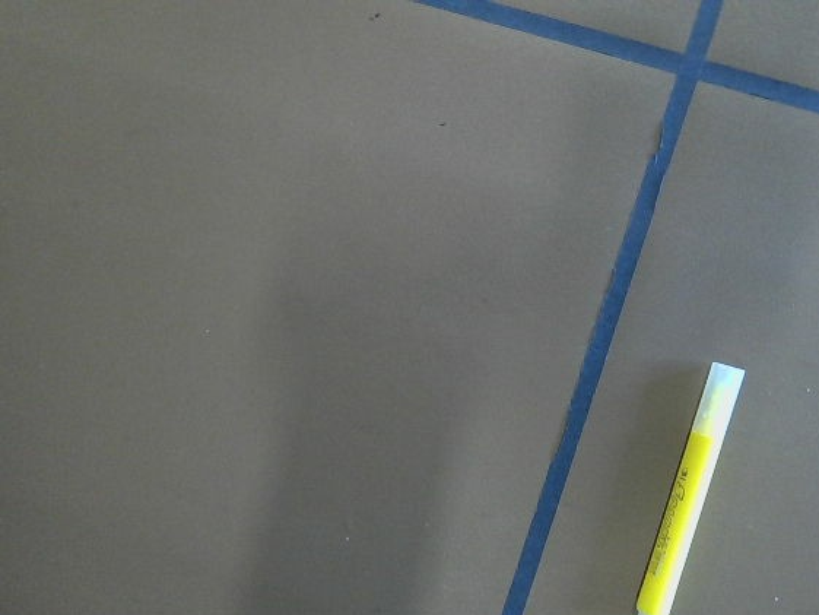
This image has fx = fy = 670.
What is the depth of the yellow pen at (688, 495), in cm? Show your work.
Real size: about 1.7 cm
Opposite edges: (670, 489), (704, 501)
Size in pixels = sqrt((704 - 670)^2 + (501 - 489)^2) = 36 px
Depth = focal length * real size / size in pixels = 670 * 1.7 / 36 = 31.6 cm
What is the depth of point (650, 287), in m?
0.335
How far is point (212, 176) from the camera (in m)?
0.354
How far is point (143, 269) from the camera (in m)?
0.358
